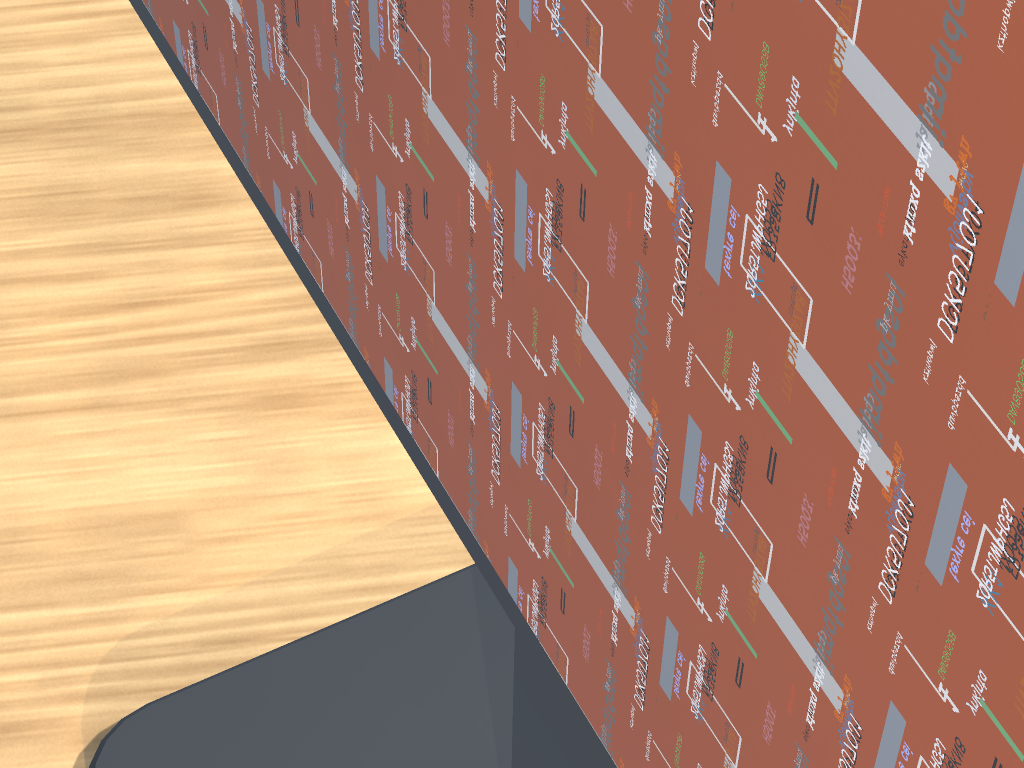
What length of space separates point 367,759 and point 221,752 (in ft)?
0.125

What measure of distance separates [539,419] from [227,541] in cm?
27.3

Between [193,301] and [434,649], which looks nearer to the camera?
[434,649]

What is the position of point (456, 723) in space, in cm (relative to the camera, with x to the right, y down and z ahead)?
(-1.5, 8.9, 67.8)

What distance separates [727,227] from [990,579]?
0.213ft

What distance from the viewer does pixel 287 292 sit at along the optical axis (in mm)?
780

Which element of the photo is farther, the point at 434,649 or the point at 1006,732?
the point at 434,649

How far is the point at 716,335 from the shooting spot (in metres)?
0.375

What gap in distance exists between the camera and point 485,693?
683 mm

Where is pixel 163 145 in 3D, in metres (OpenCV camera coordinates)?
(-0.110, -0.075, 0.816)

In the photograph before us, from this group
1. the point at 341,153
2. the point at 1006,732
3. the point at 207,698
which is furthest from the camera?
the point at 207,698

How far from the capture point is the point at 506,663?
2.260 ft

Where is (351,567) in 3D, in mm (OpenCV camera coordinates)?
(-45, 51, 719)

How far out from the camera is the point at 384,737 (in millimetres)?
675

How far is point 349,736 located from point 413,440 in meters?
0.146

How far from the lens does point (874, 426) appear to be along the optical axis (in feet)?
1.107

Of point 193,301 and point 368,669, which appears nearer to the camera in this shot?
point 368,669

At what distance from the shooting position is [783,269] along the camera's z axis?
13.59 inches

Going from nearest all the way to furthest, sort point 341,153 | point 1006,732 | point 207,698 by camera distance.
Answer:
point 1006,732, point 341,153, point 207,698

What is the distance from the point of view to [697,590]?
1.390ft

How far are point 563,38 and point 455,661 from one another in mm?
328

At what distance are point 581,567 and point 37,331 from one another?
334 millimetres

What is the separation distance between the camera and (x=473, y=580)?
705mm
